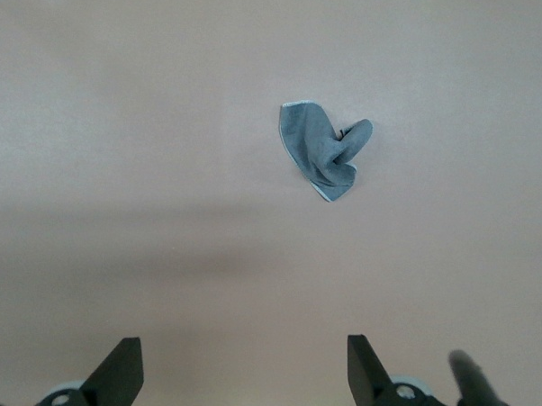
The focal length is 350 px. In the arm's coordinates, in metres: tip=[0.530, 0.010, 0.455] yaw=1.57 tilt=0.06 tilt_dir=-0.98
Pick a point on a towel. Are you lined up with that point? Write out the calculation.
Towel: pixel (323, 155)
Going straight down, the gripper lands at: (273, 207)
Error right in the image ≈ 0.078 m
Error up in the image ≈ 0.090 m
Image right, in the arm's axes = (cos(yaw), sin(yaw)) = (cos(1.57), sin(1.57)) = (0.001, 1.000)
Image up, in the arm's axes = (-sin(yaw), cos(yaw)) = (-1.000, 0.001)
Move = error right · image right + error up · image up = 0.078 · (0.001, 1.000) + 0.090 · (-1.000, 0.001) = (-0.090, 0.078) m
Goal = tip + move = (0.530, 0.010) + (-0.090, 0.078) = (0.440, 0.088) m
Distance to move = √((-0.090)² + 0.078²) = 0.119 m
Lined up (within 0.02 m)? 0.119 ≥ 0.02, so no
